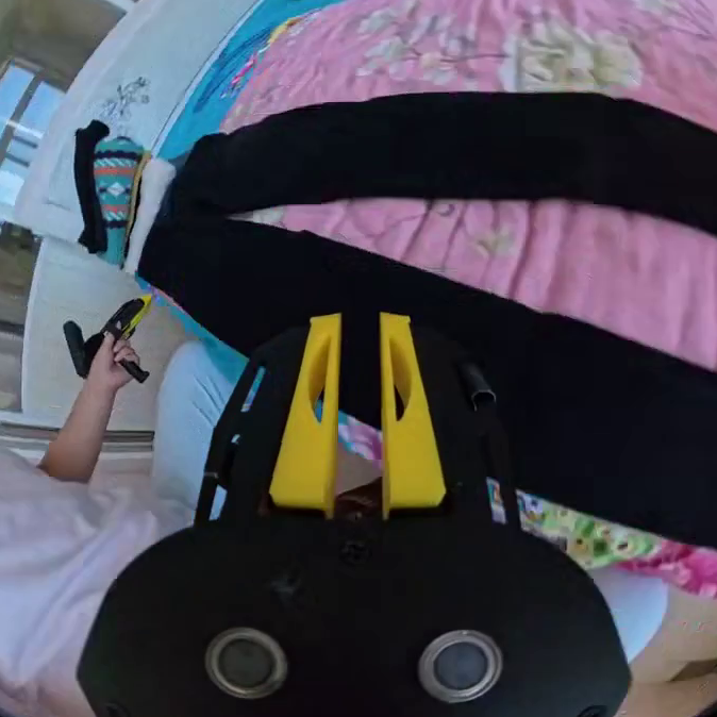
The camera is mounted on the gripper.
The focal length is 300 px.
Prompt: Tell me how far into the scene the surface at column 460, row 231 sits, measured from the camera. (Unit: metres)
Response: Around 0.246 m.

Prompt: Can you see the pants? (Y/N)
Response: Y.

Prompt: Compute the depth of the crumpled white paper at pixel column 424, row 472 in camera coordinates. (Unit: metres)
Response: No crumpled white paper in view, so I can't say.

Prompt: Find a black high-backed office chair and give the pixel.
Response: This image doesn't seem to have a black high-backed office chair in it.

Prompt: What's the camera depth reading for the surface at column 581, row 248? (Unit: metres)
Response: Somewhere near 0.184 m.

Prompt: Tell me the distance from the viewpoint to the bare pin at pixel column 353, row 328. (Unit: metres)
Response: This photo doesn't show any bare pin.

